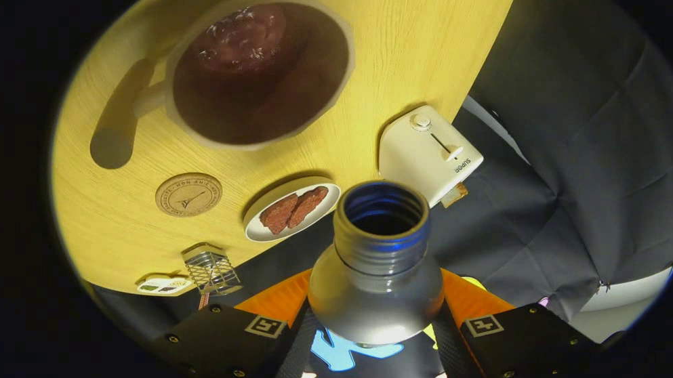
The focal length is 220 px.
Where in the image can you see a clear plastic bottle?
(376,282)

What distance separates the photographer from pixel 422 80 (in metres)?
0.303

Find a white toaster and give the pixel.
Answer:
[431, 153]

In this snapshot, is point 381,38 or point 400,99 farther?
point 400,99

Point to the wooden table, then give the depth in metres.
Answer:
(414,17), 0.171 metres

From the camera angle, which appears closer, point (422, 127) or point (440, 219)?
point (422, 127)

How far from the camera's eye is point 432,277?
0.284ft

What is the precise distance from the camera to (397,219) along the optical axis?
0.090 meters

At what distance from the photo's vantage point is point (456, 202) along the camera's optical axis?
26.46 inches

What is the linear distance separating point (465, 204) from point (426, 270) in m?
0.704

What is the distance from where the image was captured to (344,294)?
0.084m

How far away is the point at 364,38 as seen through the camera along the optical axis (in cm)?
17.9

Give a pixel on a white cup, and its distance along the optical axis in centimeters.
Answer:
(257, 68), 14.4 centimeters

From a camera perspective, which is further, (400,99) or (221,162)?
(400,99)

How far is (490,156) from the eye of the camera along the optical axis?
0.734m

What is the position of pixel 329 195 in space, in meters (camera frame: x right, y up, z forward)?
(-0.015, -0.014, 0.432)

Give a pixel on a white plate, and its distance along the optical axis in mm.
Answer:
(291, 211), 392 mm

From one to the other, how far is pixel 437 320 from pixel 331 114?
0.873 feet

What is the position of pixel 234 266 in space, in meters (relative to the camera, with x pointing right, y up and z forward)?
(-0.266, -0.220, 0.486)

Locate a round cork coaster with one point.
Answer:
[188, 194]

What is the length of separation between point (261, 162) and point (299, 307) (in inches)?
8.49

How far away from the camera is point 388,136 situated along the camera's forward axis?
0.358 m

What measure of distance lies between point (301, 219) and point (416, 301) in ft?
1.225
